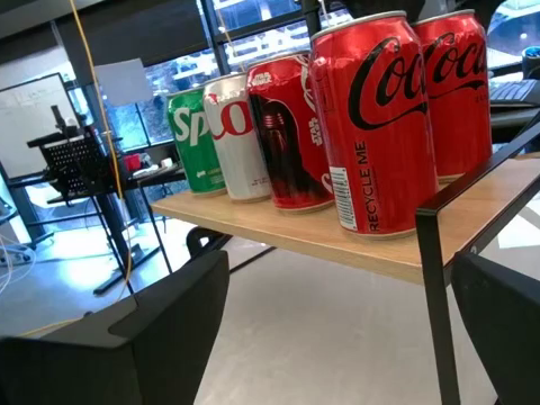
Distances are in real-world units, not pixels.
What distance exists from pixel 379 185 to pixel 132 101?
10.457ft

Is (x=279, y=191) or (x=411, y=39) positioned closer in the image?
(x=411, y=39)

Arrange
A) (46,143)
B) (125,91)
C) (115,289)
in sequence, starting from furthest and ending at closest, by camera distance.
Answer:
(125,91), (115,289), (46,143)

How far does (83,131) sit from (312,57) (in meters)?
2.29

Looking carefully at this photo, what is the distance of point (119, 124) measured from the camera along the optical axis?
3222 mm

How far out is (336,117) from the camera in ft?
0.64

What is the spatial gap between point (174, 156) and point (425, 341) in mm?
2406

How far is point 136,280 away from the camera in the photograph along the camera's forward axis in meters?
2.73

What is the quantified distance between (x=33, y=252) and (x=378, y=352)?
4.47 metres

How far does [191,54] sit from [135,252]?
1.78 metres

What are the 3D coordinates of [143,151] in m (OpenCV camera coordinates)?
(-0.989, -0.402, 2.948)

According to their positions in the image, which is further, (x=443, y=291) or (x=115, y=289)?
(x=115, y=289)

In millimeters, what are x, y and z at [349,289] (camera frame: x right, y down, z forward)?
(99, 108, 445)

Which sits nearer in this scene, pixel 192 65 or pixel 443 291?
pixel 443 291

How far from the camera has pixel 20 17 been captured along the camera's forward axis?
11.103 feet

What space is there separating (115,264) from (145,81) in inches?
60.58

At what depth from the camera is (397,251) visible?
197mm

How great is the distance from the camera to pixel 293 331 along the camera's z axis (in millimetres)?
398

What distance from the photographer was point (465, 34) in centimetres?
20.8

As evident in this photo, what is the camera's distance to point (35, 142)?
2.26 meters

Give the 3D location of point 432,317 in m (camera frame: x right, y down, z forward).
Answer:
(0.080, 0.057, 0.172)

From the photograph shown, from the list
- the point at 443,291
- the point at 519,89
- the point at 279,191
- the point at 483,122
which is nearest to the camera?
the point at 443,291

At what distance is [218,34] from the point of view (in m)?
3.14
